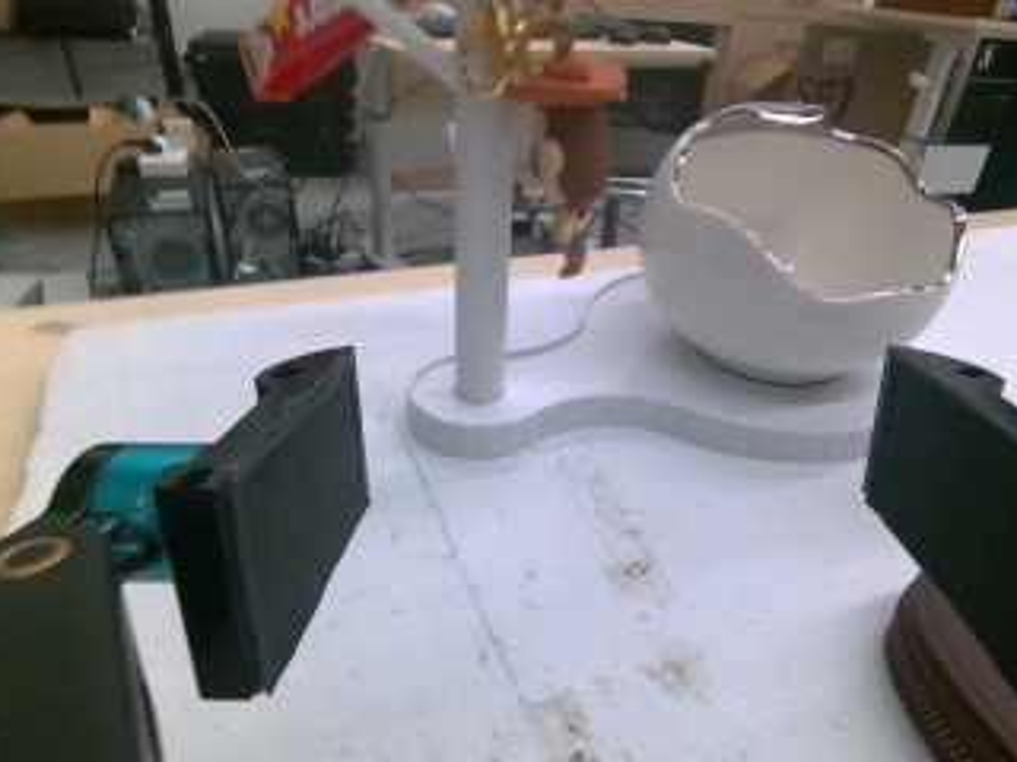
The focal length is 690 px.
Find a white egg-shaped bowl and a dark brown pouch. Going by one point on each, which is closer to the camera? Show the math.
White egg-shaped bowl: pixel (802, 246), depth ≈ 36.3 cm
Dark brown pouch: pixel (974, 722), depth ≈ 16.4 cm
Compare the depths: 16.4 < 36.3
Answer: dark brown pouch
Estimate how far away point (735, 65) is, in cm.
244.8
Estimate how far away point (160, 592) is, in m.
0.208
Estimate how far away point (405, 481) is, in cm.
25.8
